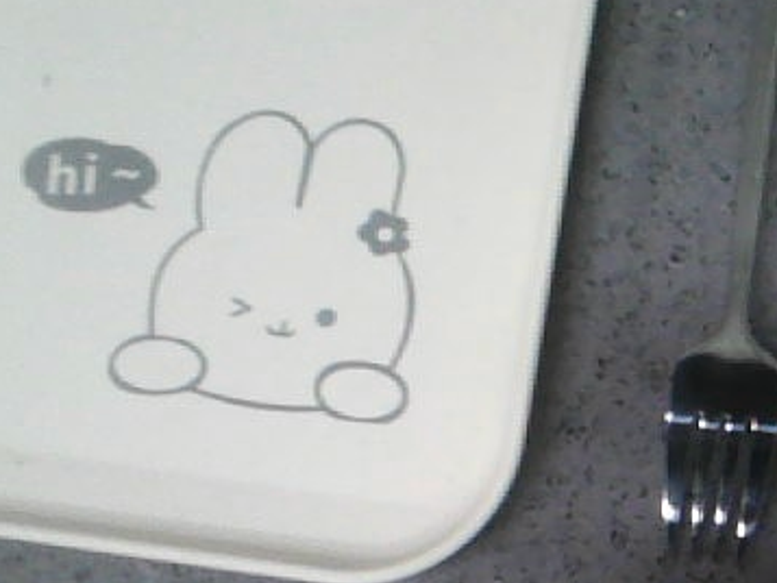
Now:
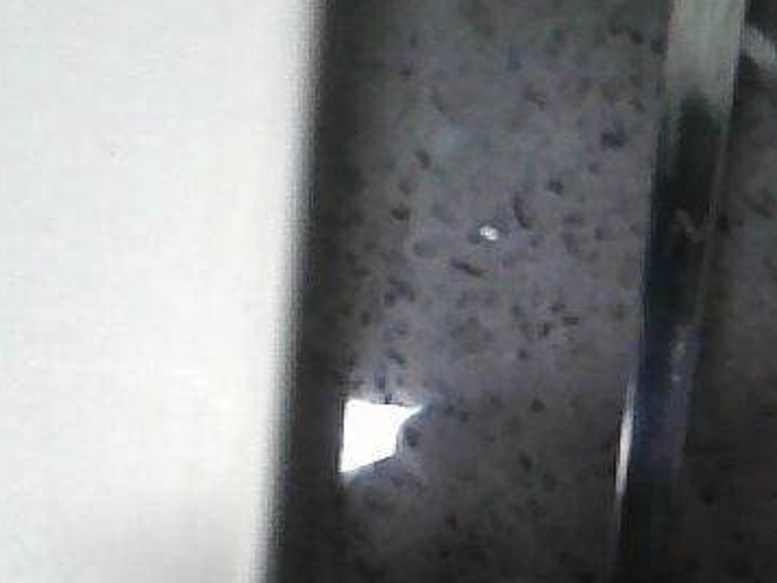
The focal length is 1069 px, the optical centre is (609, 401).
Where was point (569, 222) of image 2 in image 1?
[715, 3]
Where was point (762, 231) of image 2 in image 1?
out of view
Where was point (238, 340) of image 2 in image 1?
[553, 51]
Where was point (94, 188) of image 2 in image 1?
out of view
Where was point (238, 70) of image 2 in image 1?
out of view
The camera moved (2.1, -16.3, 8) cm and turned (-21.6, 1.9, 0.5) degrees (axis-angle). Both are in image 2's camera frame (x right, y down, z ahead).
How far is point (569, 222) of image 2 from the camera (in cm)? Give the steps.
Match in image 1: (715, 3)
Lens distortion: small
With the camera's turn undone = (715, 3) rotated by (21.6, -1.9, -0.5) degrees = (695, -561)
Shift in y = -561 - 222 = -783 px
Pixels from centre = -561 - 401 = -962 px
Depth = (focal length * move down - pixels from centre * move ahead) / shift = (1069 * (-16.3) - (-962) * 8) / (-783) = (-17424.7 - (-7696)) / (-783) = -9728.7 / (-783) = 12.4 cm
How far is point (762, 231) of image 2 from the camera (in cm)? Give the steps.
Match in image 1: out of view, so can't triangulate
Estimated depth ~ 12.6 cm
